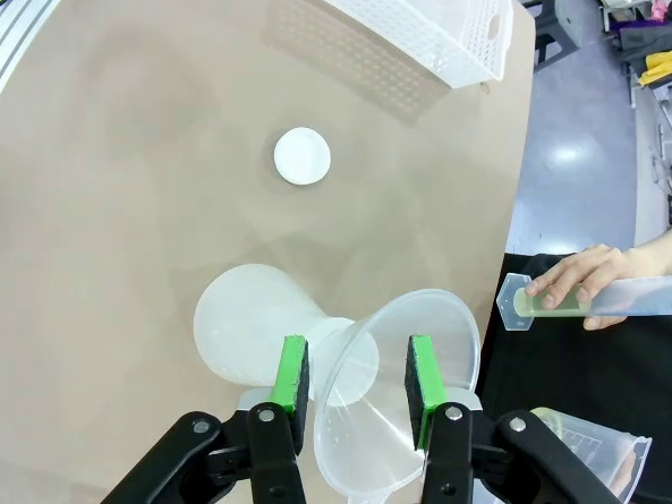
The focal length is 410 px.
Question: Work out how far the small white round cap at 303,156 is from the camera's viewpoint. (in centimetres)
Answer: Approximately 37.5 cm

Question: Please report the distance between the lens and the translucent white conical flask at 251,324. (in centimetres)
Answer: Approximately 34.5 cm

Question: Where along the depth axis is point 220,264, counting from the camera (centimetres)?
Answer: Approximately 34.2 cm

Question: What is the depth value of point 91,426 (centimetres)?
Answer: Approximately 27.9 cm

Question: I'm trying to tell which is farther from the camera, point 605,108 or the solutions at 564,312.
Answer: Point 605,108

Question: Need depth of point 635,228 from the camera. (in centimetres)
Answer: Approximately 270.7 cm

Question: Please identify which of point 607,367 and point 65,82 is nearest the camera.
Answer: Point 65,82

Question: Find the distance between point 266,53 and the camera. (in centimetres)
Answer: Approximately 36.5 cm

